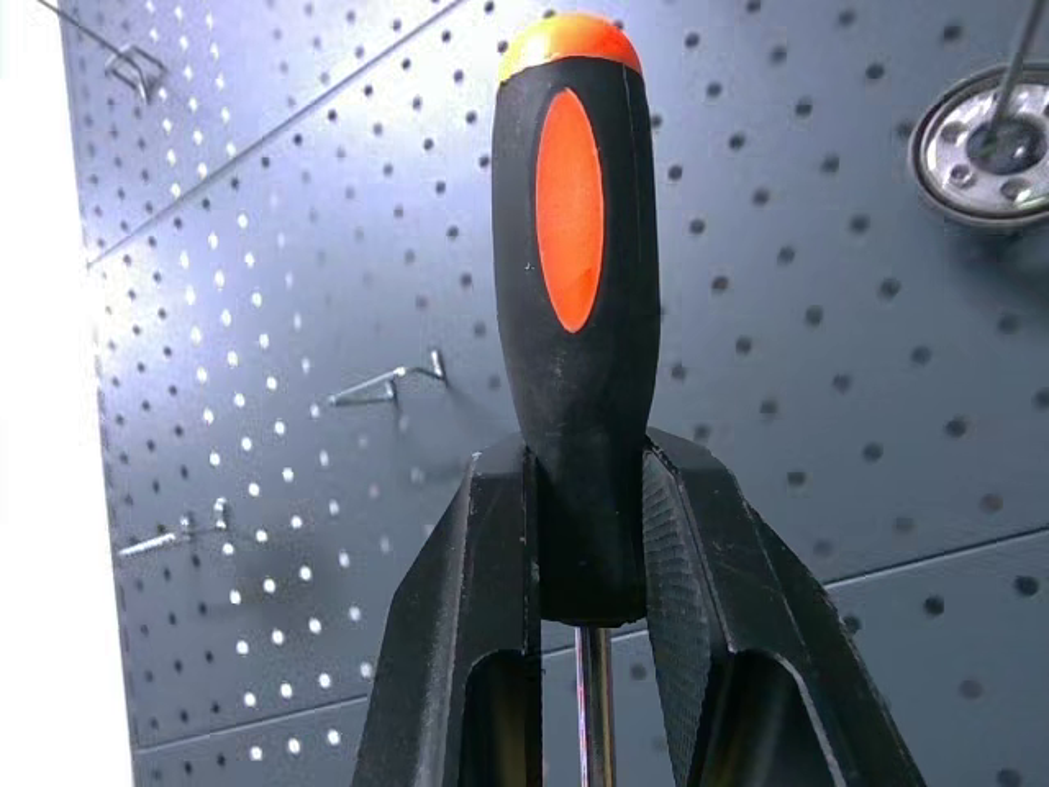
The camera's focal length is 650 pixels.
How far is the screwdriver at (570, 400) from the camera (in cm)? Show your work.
True span ≈ 1.9 cm
Edges: (514, 403), (651, 397)
Span in the image = √((651 − 514)² + (403 − 397)²) = 137 px
Depth = focal length × true span ÷ span in the image = 650 × 1.9 ÷ 137 = 9.0 cm
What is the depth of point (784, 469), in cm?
23.5
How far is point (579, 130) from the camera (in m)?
0.085
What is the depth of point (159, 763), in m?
0.364
